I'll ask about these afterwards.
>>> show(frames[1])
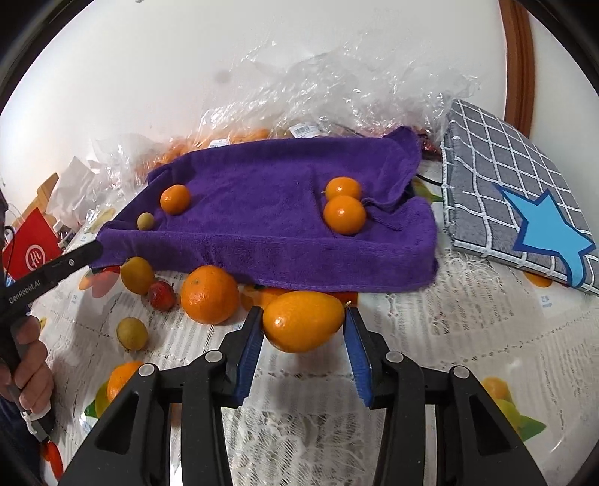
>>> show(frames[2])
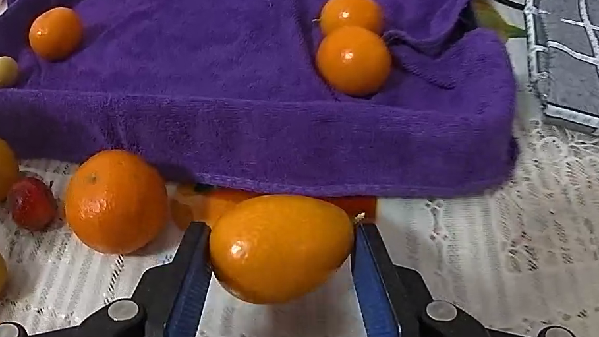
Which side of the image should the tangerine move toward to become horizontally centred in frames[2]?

right

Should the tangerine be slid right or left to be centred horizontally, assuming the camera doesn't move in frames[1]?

right

